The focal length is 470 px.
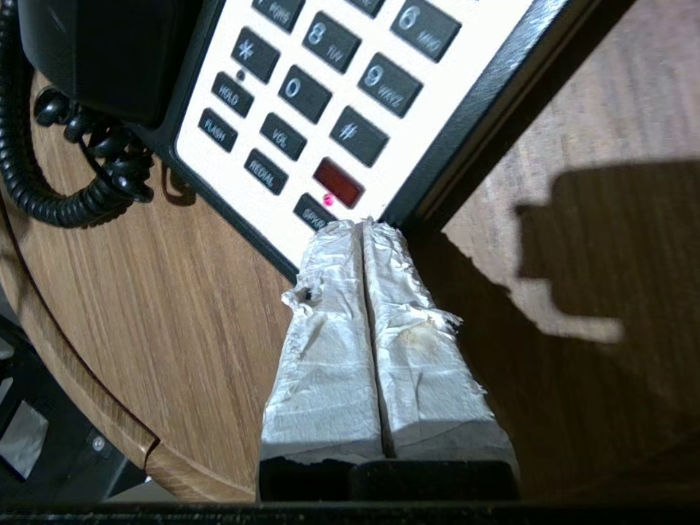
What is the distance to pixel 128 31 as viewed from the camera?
0.126 metres

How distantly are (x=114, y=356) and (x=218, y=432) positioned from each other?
71 mm

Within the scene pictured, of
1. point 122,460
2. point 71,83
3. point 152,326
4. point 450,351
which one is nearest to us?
point 450,351

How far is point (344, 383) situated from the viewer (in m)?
0.079

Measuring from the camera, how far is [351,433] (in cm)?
7.2

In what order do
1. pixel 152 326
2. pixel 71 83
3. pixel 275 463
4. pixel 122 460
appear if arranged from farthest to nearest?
pixel 122 460 → pixel 152 326 → pixel 71 83 → pixel 275 463

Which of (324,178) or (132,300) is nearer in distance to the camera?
(324,178)

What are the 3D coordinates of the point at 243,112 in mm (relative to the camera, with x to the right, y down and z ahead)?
(-32, -44, 137)

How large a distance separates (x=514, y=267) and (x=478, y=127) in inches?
2.17

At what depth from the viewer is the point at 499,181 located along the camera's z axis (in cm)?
14.8

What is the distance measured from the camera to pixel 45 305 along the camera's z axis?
25.1cm

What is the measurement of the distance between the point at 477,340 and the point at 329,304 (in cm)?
8.2

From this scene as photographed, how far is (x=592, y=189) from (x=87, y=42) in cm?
14.8

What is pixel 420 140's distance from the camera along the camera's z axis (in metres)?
0.117

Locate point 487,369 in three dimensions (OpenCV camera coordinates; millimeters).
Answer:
(45, 36, 158)

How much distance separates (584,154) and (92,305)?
0.746ft

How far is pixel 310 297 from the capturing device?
0.313 ft

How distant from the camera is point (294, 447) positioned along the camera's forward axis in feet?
0.230

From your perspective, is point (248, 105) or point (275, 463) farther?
point (248, 105)

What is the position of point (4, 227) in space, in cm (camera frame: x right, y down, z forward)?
(-19.9, -2.0, 25.3)

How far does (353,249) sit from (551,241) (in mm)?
72

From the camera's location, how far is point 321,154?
0.130 meters

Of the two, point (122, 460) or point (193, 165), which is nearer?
point (193, 165)
